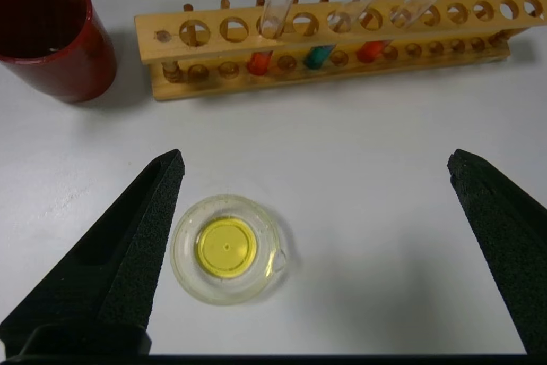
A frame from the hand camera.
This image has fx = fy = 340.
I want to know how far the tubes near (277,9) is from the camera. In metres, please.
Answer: Approximately 0.241 m.
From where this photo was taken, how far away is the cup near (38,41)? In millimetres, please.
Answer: About 282 mm from the camera.
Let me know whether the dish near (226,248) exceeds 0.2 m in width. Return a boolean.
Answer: false
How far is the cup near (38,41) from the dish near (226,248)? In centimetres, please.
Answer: About 23.7 cm, straight-line.
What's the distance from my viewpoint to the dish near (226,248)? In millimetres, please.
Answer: The dish near (226,248) sits about 320 mm away.
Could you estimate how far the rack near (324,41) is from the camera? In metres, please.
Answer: Around 0.282 m.
